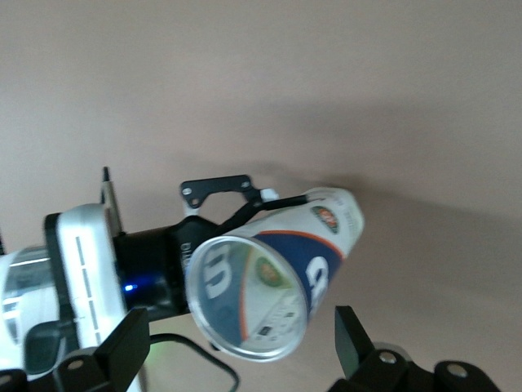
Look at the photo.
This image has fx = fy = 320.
What's the left-right separation from the fingertips to the blue tennis-ball can at pixel (317, 245)? Report lengths in meters.
0.050 m right

depth of the blue tennis-ball can at pixel (317, 245)
Report lengths in meters.
0.224 m

